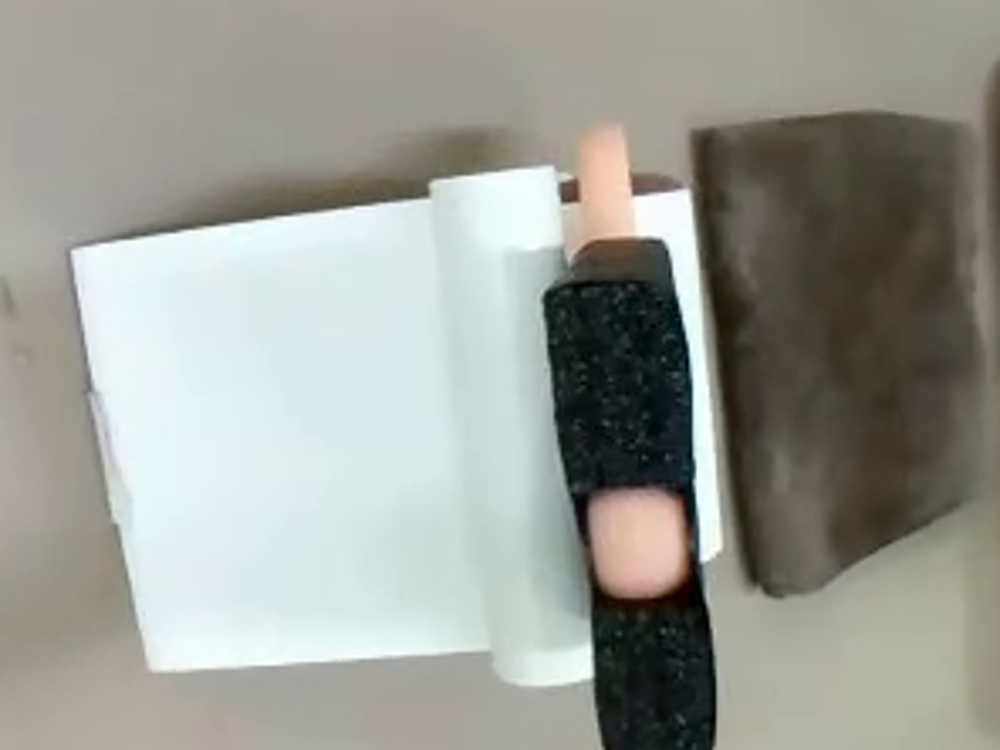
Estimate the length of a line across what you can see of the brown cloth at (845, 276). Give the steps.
Physical span ≈ 16.8 cm
Edges: (832, 115), (870, 553)
Apparent span = √((870 - 832)² + (553 - 115)²) = 440 px
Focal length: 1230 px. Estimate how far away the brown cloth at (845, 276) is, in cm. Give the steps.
Depth = focal length × physical span / apparent span = 1230 × 16.8 / 440 = 47.0 cm
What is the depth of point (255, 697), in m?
0.31
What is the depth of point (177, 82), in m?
0.28
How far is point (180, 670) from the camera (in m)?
0.29
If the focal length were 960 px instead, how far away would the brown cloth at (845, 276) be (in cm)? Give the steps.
Depth = focal length × physical span / apparent span = 960 × 16.8 / 440 = 36.7 cm
